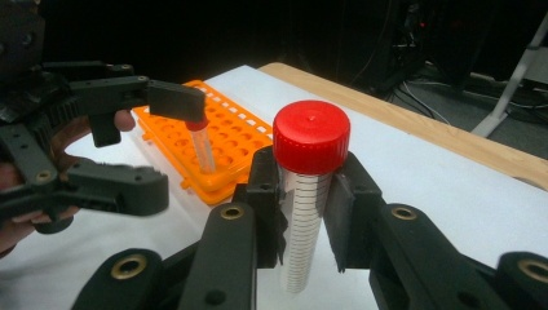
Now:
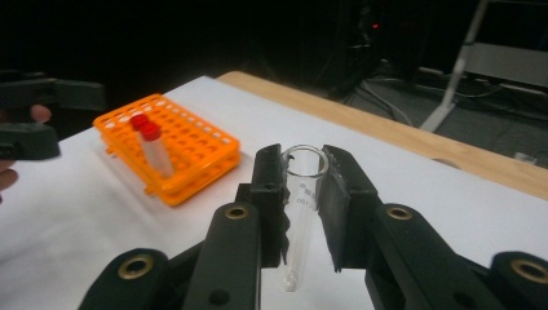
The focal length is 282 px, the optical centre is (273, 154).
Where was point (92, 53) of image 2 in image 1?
[134, 37]
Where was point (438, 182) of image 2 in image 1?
[524, 207]
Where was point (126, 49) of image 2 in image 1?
[166, 35]
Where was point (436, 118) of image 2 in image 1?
[484, 128]
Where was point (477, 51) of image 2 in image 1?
[542, 56]
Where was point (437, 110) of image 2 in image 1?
[486, 119]
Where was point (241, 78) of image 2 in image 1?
[283, 69]
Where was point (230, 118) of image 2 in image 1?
[274, 111]
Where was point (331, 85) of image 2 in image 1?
[370, 85]
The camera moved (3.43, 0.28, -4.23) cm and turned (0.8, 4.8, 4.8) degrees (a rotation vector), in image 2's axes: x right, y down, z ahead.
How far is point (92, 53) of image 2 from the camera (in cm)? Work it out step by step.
Same point in image 1: (134, 37)
Lens distortion: small
Without the rotation = (134, 37) rotated by (-0.8, -4.8, -4.8) degrees = (94, 50)
Shift in y = 50 - 53 = -3 px, too small to triangulate
Depth by eye ~ 97.9 cm
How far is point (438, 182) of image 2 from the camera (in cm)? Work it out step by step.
Same point in image 1: (524, 207)
Lens distortion: small
Without the rotation = (524, 207) rotated by (-0.8, -4.8, -4.8) degrees = (488, 189)
Shift in x = 488 - 438 = 50 px
Pixels from centre = 488 - 273 = 215 px
Depth = (focal length * move right - pixels from centre * move ahead) / shift = (282 * 3.43 - 215 * (-4.23)) / 50 = (967.26 - (-909.45)) / 50 = 1876.71 / 50 = 37.5 cm
